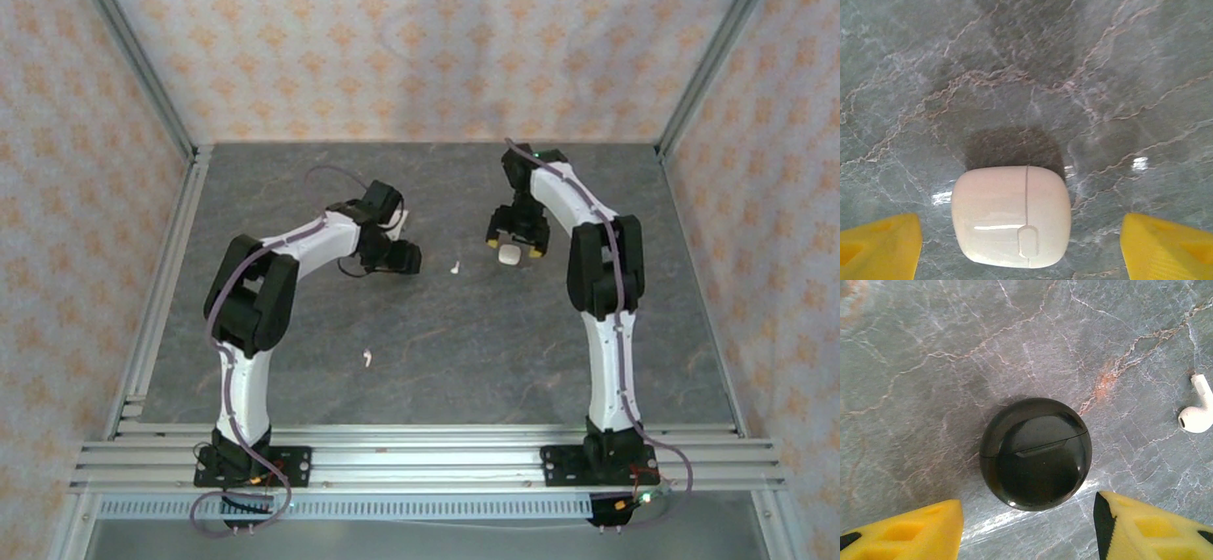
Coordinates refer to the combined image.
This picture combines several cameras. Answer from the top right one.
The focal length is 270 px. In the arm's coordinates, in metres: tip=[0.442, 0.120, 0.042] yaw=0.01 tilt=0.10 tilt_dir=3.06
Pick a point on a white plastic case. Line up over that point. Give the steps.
White plastic case: pixel (1011, 215)
Where the gripper would land: (1021, 224)
Offset right in the image ≈ -0.003 m
Offset up in the image ≈ 0.003 m
Image right, in the arm's axes = (cos(yaw), sin(yaw)) = (cos(0.01), sin(0.01)) = (1.000, 0.010)
Image up, in the arm's axes = (-sin(yaw), cos(yaw)) = (-0.010, 1.000)
Move = offset right · image right + offset up · image up = -0.003 · (1.000, 0.010) + 0.003 · (-0.010, 1.000) = (-0.003, 0.003) m
Target = tip + move = (0.442, 0.120) + (-0.003, 0.003) = (0.439, 0.123) m
Length of the move = √((-0.003)² + 0.003²) = 0.004 m
Lined up before moving (within 0.02 m)? 0.004 < 0.02, so yes
